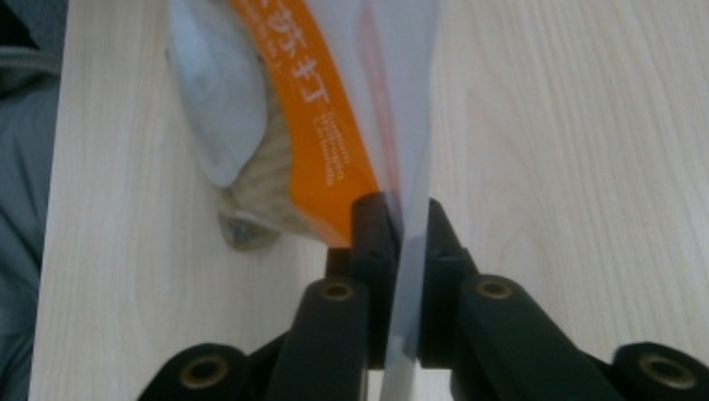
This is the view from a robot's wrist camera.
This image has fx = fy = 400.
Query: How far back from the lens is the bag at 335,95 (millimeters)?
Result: approx. 92 millimeters
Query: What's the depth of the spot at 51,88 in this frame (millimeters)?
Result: approx. 322 millimeters
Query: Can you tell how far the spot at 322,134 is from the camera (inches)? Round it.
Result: approx. 4 inches
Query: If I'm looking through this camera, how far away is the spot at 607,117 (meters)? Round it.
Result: approx. 0.24 meters
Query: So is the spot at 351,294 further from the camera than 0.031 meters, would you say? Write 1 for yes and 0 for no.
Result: 1
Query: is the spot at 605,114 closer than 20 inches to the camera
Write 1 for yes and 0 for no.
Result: 1
